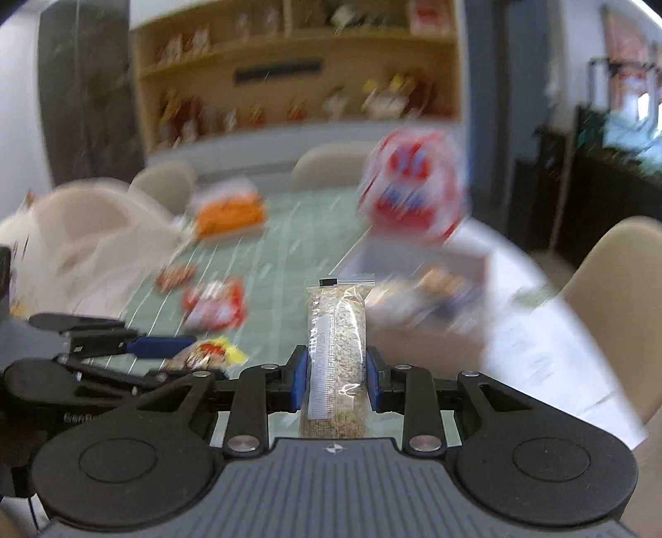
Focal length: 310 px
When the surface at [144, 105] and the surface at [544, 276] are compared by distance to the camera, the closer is the surface at [144, 105].
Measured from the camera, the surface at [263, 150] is 1.4 metres away.
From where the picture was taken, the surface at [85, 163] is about 1.3 metres away.
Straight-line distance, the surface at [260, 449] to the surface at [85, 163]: 2.1 metres.
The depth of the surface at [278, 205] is 0.8 metres.
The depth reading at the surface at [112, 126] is 1.3 metres.
